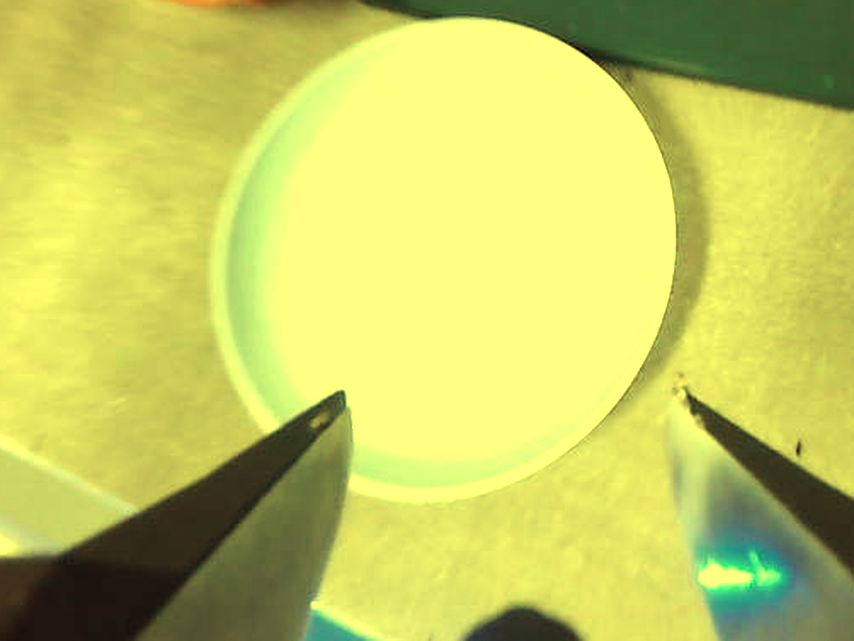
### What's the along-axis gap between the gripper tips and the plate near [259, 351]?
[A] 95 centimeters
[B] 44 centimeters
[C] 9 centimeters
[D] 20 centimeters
[D] 20 centimeters

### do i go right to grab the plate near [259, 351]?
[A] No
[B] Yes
[A] No

